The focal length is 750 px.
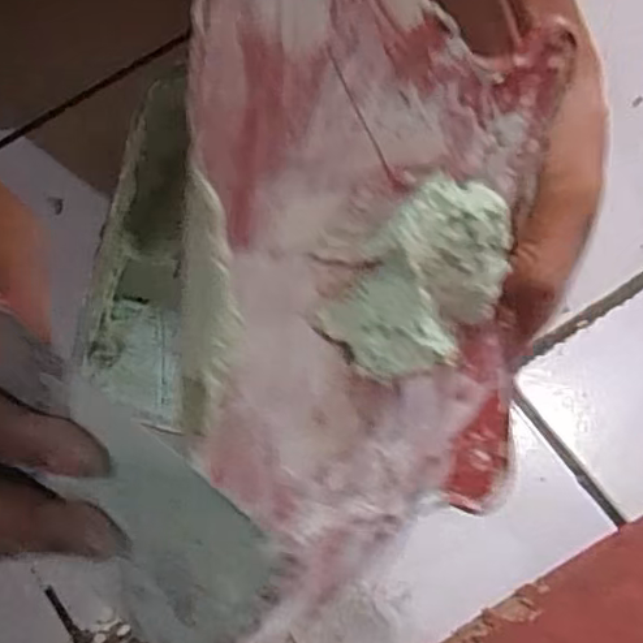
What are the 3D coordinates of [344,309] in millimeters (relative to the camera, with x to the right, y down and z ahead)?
(5, -4, 232)

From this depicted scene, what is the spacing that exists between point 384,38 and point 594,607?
0.957 feet

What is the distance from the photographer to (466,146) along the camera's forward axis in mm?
237

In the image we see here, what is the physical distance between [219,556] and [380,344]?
0.090m

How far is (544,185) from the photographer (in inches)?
10.76

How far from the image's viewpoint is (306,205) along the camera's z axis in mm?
205

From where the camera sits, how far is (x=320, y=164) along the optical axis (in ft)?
0.659

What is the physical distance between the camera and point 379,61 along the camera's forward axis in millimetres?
196

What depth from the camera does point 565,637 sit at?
0.364 metres

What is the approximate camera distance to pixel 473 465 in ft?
0.988

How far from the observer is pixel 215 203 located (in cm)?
18.1

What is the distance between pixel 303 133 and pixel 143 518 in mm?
105

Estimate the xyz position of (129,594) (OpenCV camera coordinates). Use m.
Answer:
(-0.054, 0.075, 0.205)

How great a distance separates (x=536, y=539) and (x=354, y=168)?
1.113 feet

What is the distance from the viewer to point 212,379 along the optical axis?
202 millimetres

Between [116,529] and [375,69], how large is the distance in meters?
0.137

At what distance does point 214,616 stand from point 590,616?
0.242 m

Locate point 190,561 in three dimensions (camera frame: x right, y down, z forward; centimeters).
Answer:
(-3.3, 5.7, 18.0)
